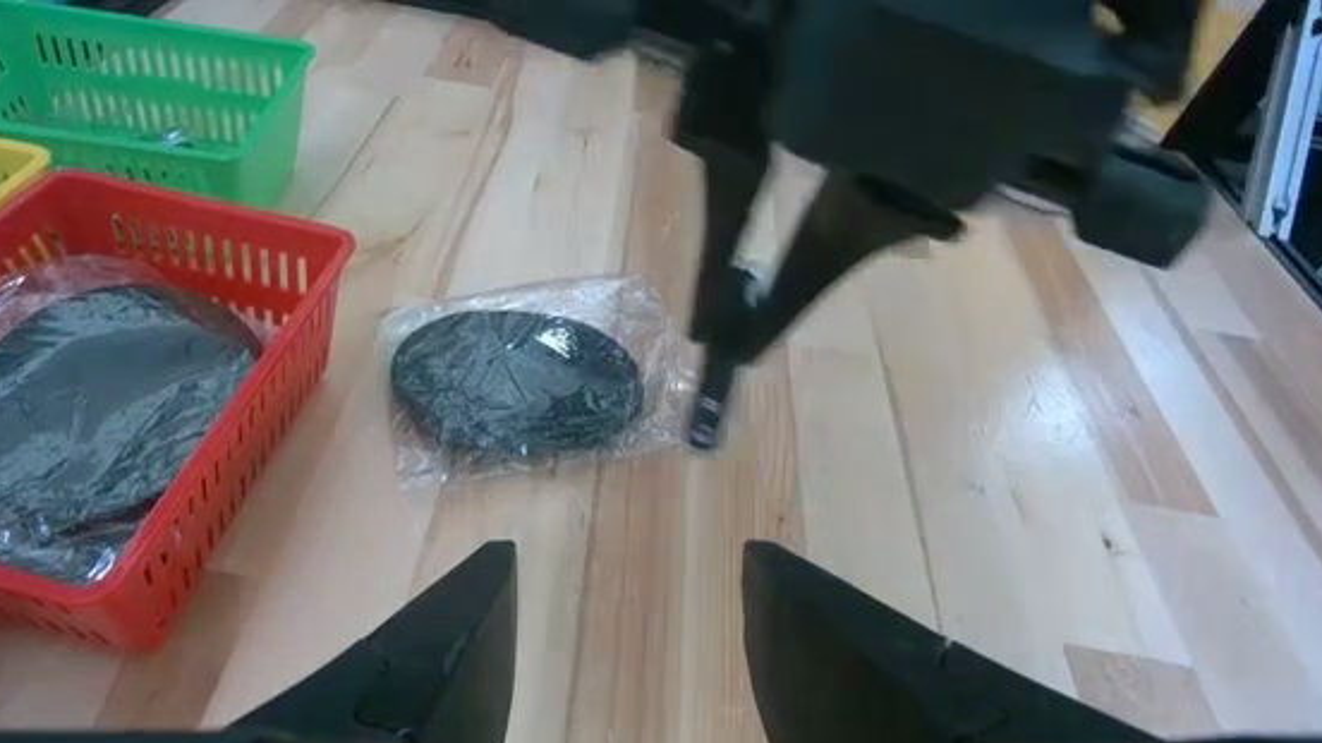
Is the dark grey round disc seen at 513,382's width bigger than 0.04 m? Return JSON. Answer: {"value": true}
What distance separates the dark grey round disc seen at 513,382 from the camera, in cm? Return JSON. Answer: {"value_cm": 29.9}
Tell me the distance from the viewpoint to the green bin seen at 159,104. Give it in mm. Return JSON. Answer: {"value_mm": 384}
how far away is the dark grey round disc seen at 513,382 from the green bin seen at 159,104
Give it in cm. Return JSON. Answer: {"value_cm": 24.9}
